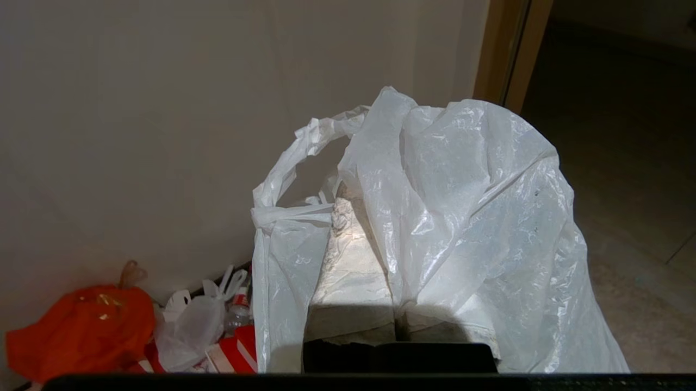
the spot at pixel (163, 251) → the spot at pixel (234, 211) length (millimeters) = 198
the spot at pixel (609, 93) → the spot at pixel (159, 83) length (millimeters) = 2049
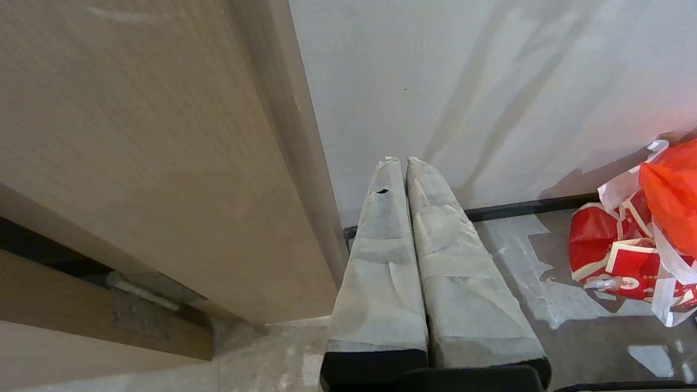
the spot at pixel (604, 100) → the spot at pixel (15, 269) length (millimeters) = 673
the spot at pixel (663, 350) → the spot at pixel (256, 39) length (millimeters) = 885
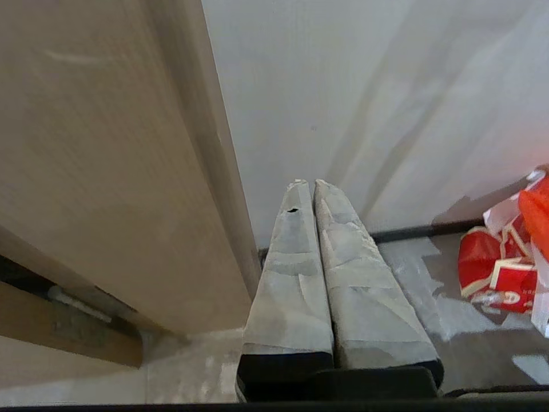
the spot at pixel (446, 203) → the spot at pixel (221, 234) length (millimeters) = 563
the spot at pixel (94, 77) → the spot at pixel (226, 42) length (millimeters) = 203
